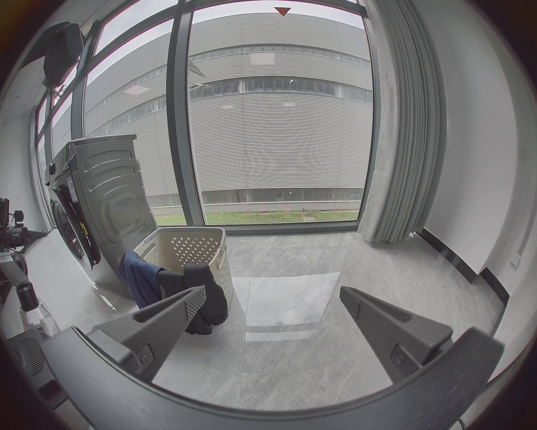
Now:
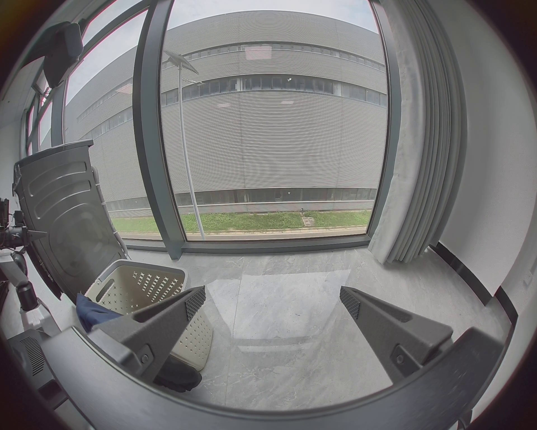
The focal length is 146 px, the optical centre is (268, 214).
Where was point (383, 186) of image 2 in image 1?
[368, 180]
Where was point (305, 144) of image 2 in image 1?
[304, 145]
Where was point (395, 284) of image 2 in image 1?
[380, 258]
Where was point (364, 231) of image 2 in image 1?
[355, 219]
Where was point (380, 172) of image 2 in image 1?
[366, 168]
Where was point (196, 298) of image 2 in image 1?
on the gripper
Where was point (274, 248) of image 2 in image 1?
[279, 229]
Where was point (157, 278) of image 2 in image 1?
[194, 240]
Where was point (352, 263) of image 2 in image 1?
[344, 242]
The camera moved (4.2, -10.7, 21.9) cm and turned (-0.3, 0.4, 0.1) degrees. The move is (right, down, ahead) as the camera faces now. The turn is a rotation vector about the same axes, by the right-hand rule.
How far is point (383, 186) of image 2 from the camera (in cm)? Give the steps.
Match in image 1: (368, 180)
Lens distortion: too large to triangulate
Depth ≈ 83.6 cm
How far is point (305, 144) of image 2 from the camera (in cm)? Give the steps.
Match in image 1: (304, 145)
Lens distortion: too large to triangulate
Depth ≈ 75.6 cm
